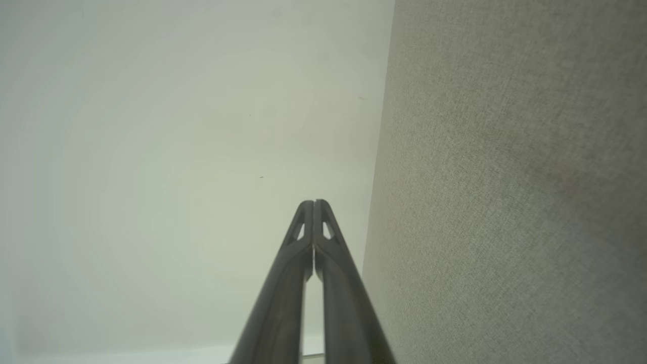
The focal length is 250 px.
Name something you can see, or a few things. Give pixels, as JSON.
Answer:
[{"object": "wall", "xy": [176, 152]}]

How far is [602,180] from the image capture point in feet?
0.348
